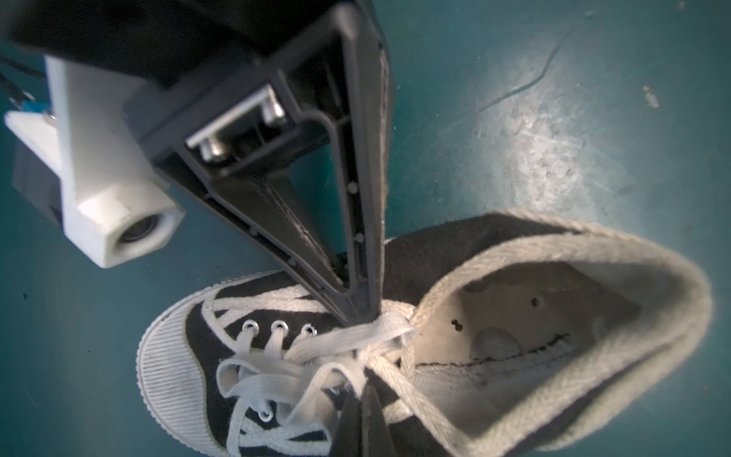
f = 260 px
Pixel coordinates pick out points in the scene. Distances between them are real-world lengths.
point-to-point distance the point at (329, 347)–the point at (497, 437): 0.062 meters.
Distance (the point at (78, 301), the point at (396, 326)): 0.254 meters.
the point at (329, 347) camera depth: 0.104 meters.
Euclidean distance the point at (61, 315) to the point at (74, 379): 0.048 meters.
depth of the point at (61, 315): 0.200 meters.
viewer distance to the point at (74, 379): 0.197 meters.
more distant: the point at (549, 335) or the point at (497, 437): The point at (549, 335).
